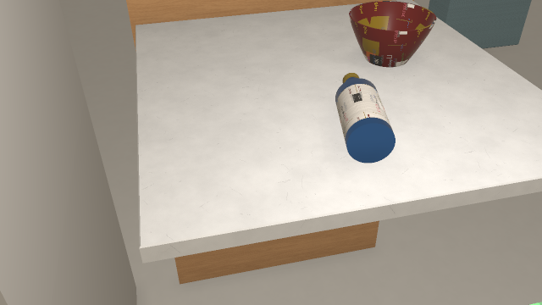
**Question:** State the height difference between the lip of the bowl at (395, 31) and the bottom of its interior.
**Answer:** 8.8 centimetres

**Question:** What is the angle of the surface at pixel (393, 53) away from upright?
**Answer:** 26°

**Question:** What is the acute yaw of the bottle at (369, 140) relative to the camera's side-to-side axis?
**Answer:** 89°

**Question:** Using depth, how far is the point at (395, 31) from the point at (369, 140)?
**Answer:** 29.3 centimetres

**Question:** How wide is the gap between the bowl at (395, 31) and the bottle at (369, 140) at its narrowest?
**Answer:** 11.0 centimetres

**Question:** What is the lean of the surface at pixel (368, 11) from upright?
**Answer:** 19°

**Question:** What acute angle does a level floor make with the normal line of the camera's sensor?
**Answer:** 36°

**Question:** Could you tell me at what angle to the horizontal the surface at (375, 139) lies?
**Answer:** 90°

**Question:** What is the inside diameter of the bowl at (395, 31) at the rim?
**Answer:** 16.0 centimetres

